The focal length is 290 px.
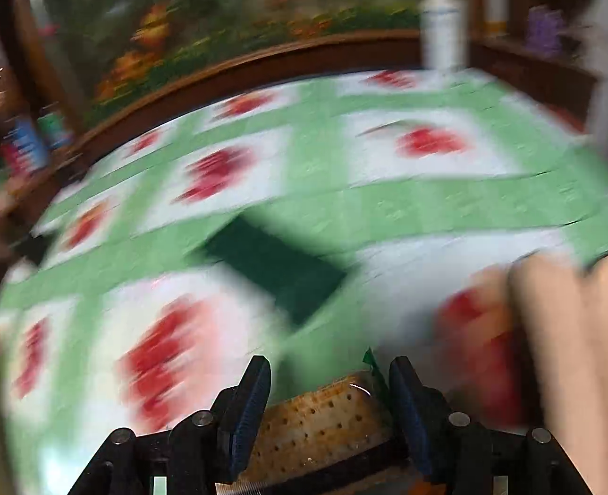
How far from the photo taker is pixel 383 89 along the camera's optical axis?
0.338m

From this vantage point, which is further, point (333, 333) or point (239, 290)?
point (239, 290)

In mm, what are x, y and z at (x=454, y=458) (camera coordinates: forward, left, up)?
(52, -38, -53)

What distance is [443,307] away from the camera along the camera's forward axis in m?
0.133

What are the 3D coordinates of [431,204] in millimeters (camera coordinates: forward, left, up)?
(182, -85, 31)

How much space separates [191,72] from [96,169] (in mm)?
743

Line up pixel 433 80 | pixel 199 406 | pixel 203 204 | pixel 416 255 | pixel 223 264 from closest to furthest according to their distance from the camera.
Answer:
1. pixel 199 406
2. pixel 416 255
3. pixel 223 264
4. pixel 203 204
5. pixel 433 80

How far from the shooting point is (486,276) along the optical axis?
137 mm

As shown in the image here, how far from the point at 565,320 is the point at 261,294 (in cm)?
16.0

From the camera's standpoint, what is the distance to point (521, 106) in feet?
0.738

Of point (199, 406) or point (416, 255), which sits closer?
point (199, 406)

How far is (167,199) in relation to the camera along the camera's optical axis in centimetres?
26.7

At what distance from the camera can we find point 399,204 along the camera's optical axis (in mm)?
188

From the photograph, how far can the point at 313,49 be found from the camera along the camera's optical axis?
871mm

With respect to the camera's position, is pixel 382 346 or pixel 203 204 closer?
pixel 382 346

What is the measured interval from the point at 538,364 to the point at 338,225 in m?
0.140

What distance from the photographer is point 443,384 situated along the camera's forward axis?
0.108 m

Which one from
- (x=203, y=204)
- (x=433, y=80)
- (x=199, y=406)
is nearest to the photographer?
(x=199, y=406)

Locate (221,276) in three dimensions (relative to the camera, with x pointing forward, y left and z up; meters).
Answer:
(0.181, 0.053, -0.018)

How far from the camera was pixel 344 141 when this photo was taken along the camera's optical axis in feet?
0.841

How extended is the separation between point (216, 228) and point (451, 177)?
7.20 inches

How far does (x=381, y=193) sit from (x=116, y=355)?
0.718ft

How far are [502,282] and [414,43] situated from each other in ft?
3.547
